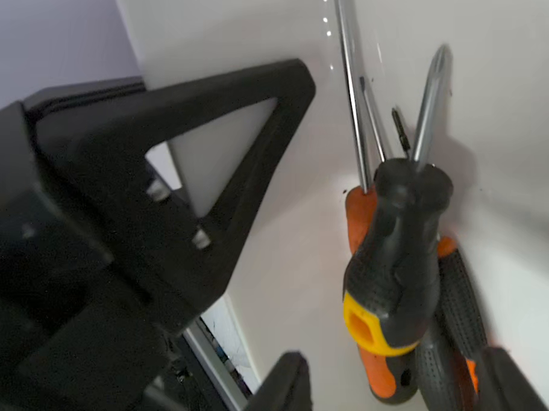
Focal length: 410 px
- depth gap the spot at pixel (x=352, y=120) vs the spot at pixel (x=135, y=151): 32 millimetres
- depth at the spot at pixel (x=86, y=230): 109 millimetres
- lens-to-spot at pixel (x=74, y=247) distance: 108 millimetres
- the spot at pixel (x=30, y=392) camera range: 112 millimetres
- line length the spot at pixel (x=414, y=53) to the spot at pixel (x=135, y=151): 90 millimetres
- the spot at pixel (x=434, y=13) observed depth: 115 millimetres
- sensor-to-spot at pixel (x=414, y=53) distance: 127 millimetres
